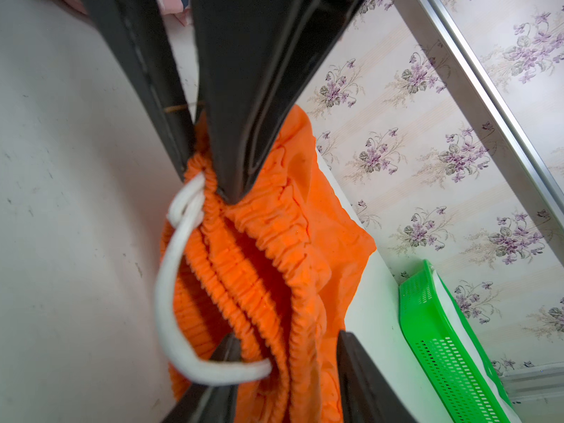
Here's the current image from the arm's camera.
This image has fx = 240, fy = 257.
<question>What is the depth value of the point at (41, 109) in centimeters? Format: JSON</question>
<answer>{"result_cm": 16.8}</answer>
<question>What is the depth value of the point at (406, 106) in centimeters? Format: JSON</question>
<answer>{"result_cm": 60.5}</answer>
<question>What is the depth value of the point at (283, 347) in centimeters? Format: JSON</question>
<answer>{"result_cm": 8.5}</answer>
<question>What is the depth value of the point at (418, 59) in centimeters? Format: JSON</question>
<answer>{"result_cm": 57.7}</answer>
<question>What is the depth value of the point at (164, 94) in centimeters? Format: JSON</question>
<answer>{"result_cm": 6.4}</answer>
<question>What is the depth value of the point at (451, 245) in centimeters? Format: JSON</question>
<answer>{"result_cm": 62.7}</answer>
